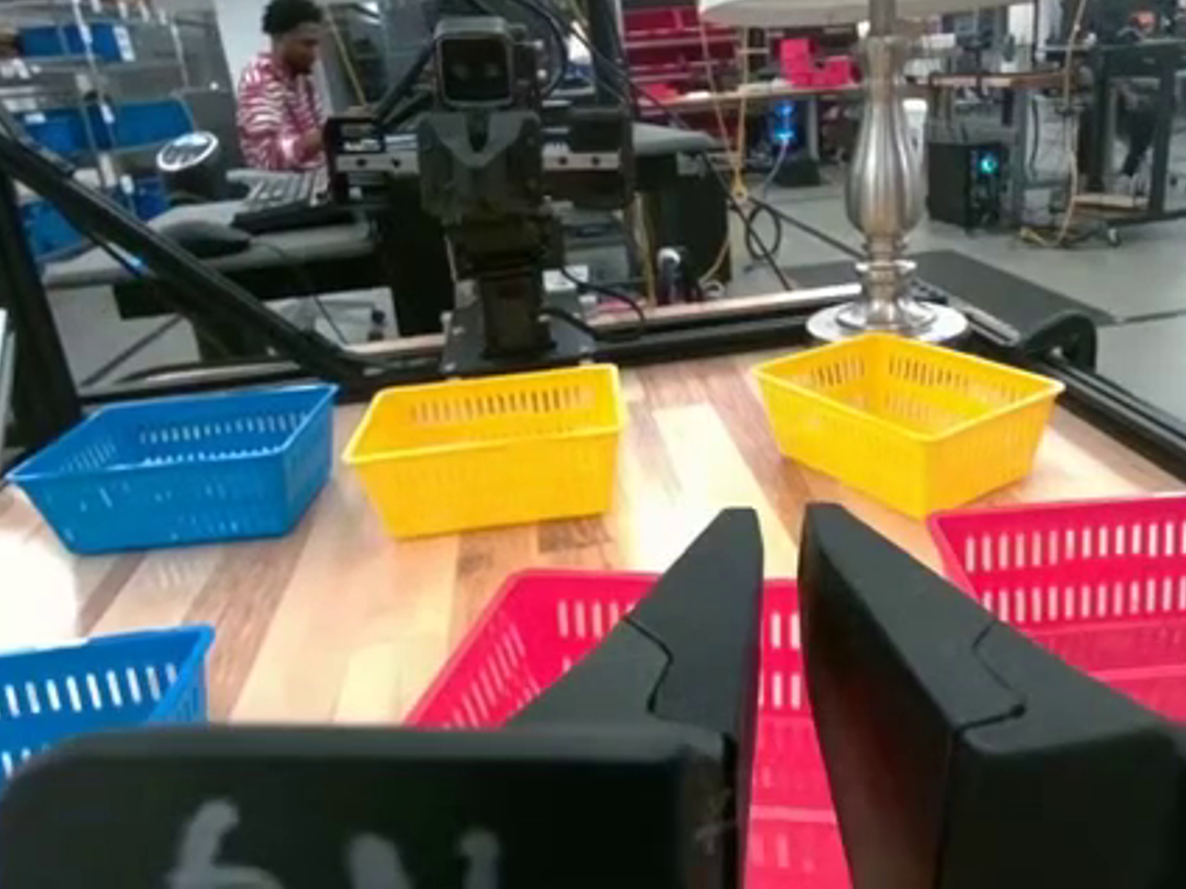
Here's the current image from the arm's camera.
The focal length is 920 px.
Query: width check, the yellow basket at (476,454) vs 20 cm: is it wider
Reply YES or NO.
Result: NO.
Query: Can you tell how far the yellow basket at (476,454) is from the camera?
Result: Its depth is about 19.6 in.
